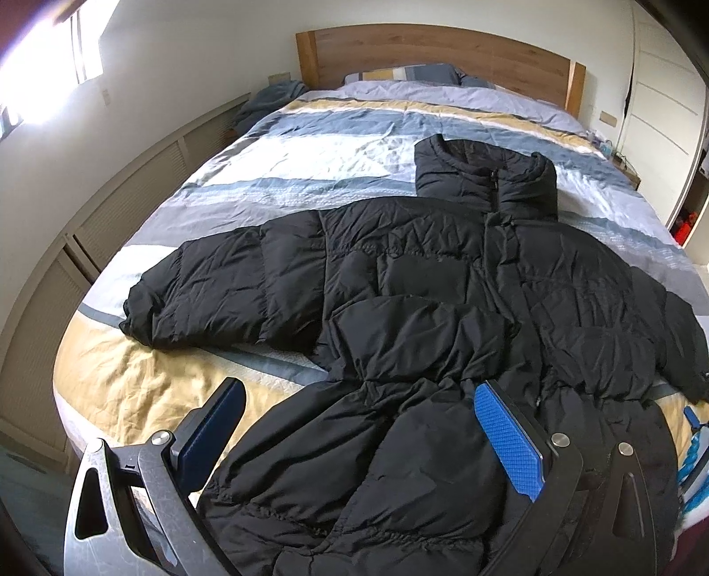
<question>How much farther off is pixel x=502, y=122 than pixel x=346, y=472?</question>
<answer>28.3 inches</answer>
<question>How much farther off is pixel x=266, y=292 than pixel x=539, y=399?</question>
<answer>3.6 inches</answer>
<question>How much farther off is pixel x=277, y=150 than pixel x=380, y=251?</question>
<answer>14.0 inches</answer>
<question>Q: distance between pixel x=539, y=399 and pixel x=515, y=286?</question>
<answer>6.3 inches</answer>
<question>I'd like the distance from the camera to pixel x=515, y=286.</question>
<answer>12.7 inches</answer>
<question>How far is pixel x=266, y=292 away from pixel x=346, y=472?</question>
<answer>8.6 inches</answer>
